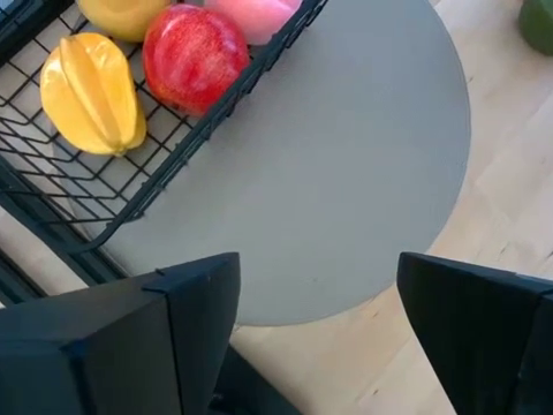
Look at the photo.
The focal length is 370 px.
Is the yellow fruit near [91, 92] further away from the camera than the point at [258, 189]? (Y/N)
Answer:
N
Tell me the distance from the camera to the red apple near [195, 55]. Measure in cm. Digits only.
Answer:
27.7
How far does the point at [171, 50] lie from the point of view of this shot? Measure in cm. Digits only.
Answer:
27.5
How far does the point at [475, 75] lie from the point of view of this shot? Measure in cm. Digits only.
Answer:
35.4
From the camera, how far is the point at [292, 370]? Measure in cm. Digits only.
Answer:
31.7
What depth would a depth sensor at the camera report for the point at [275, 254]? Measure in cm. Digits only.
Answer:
32.7
